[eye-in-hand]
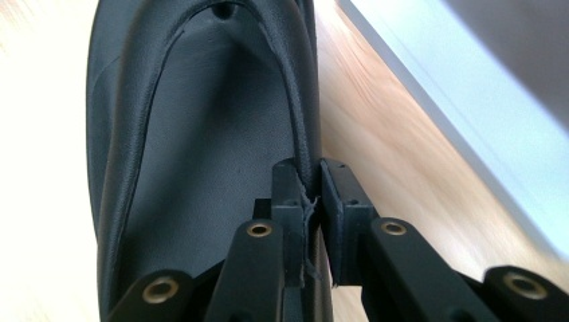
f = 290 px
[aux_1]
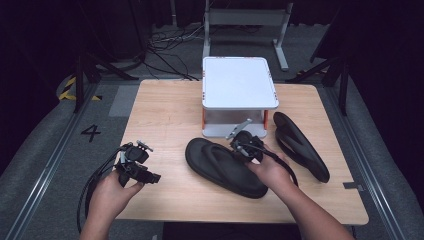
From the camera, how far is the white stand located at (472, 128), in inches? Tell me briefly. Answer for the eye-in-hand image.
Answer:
7.3 in.
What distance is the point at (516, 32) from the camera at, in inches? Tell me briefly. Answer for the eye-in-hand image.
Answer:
About 7.9 in.
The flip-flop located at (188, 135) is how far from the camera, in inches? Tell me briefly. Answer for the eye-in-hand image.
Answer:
About 5.8 in.
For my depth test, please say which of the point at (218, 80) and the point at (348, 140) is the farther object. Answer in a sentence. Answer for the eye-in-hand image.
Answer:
The more distant is the point at (348, 140).
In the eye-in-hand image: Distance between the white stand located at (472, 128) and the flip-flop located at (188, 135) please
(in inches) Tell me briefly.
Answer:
Close to 6.8 in.
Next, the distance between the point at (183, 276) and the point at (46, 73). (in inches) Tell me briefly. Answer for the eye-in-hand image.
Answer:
Around 7.1 in.
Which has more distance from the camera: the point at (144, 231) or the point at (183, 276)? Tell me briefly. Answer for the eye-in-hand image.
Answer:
Looks like the point at (144, 231).
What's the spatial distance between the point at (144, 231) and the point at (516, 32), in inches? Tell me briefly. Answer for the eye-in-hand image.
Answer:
About 10.4 in, straight-line.
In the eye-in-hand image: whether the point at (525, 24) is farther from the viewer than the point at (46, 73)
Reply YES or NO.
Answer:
YES
